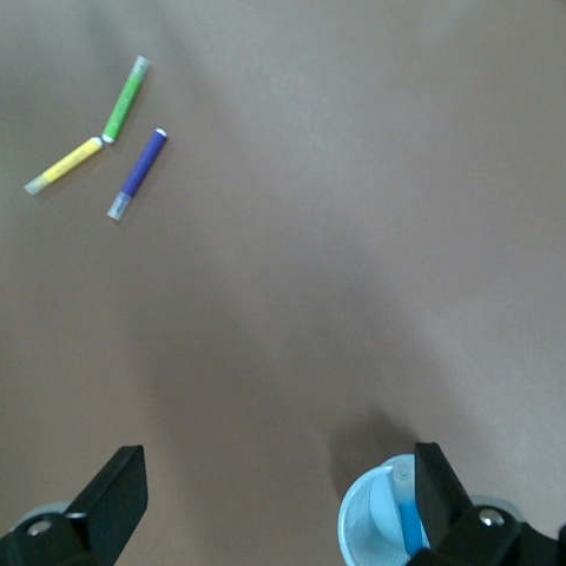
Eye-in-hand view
(1) Is the cup at x=364, y=531 positioned to the left or right of the gripper in this frame?
Solution: Right!
(2) need the TCP aimed at the cup at x=364, y=531, camera frame up or down?
Solution: Nudge it down.
(3) Along the approach vector, what's the offset from the TCP to the cup at x=364, y=531?
Solution: Estimated 7.3 in.
